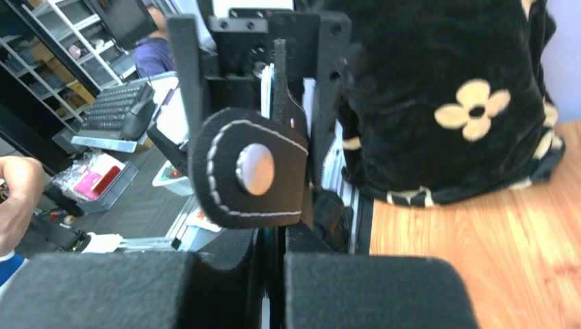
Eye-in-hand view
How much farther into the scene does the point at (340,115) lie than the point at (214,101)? 0.368 meters.
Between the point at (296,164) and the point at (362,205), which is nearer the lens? The point at (296,164).
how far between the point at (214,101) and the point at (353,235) 0.475 meters.
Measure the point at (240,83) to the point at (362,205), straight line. 0.503 meters.
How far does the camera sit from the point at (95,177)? 3.241 meters.
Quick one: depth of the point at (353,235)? 0.613 meters.
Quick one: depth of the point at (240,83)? 0.223 meters.
